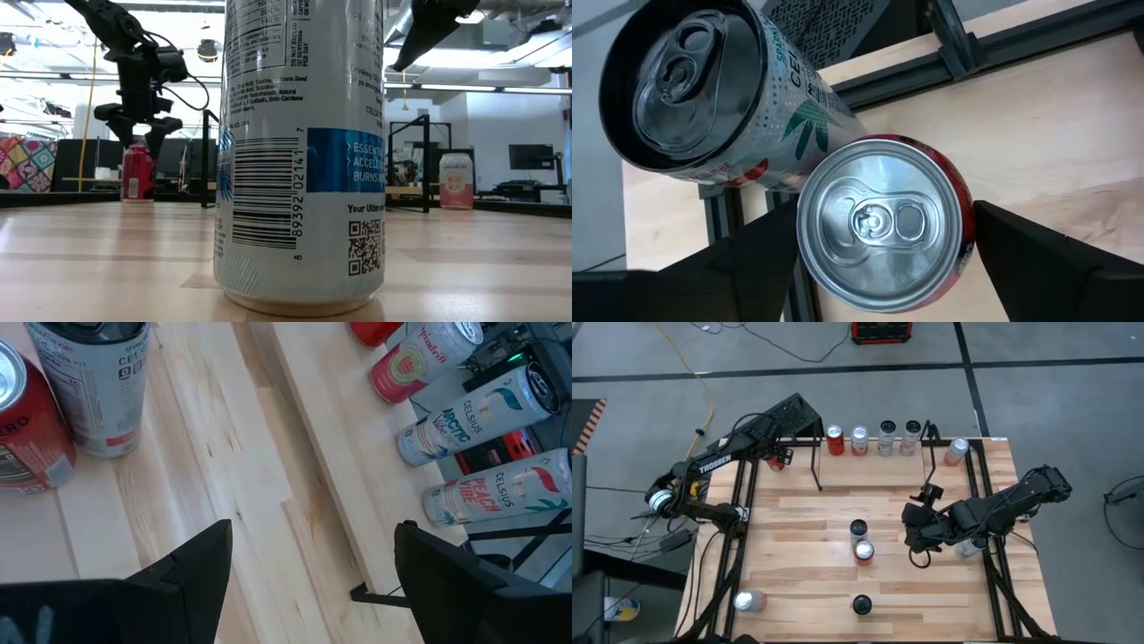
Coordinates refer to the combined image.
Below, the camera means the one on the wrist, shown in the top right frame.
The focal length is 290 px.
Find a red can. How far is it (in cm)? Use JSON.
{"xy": [875, 237], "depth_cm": 8.6}
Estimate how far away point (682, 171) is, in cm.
8.1
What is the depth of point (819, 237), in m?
0.090
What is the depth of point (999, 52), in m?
0.196
